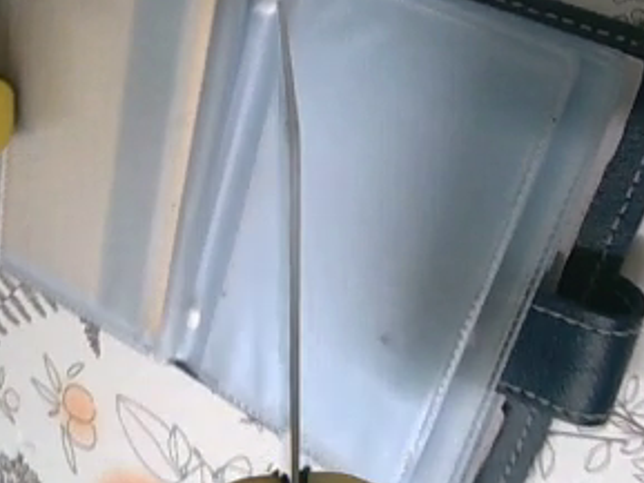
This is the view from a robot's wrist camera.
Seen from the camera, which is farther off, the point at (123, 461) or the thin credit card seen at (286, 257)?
point at (123, 461)
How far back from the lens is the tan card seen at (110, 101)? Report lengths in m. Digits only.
0.183
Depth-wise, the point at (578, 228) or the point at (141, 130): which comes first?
point at (578, 228)
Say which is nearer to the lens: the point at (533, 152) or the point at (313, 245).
point at (533, 152)
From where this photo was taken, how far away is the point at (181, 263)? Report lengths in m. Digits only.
0.186
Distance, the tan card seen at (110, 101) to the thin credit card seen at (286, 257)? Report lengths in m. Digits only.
0.051
